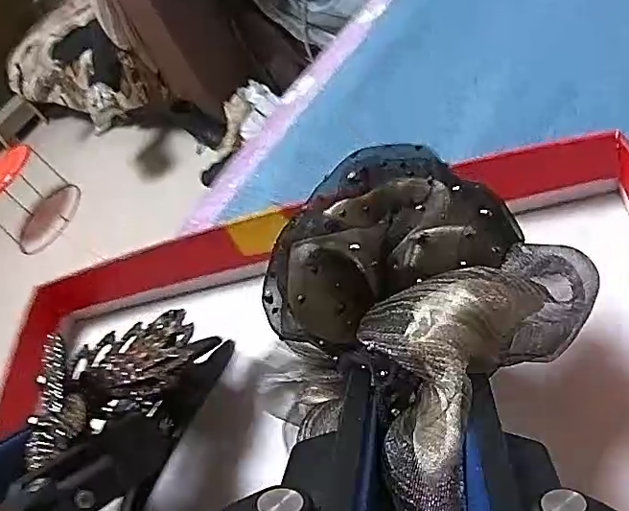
Which is the closer of the two, point x=148, y=57 or point x=317, y=492? point x=317, y=492
Is point x=578, y=240 more in the foreground than point x=418, y=497? No
Where along the depth axis is point x=428, y=10, counting from the camera (inches)? 12.4
From this vantage point, how far off is point x=91, y=314 (inches)? 10.4
What's the depth to point x=335, y=49 (inches)? 13.1
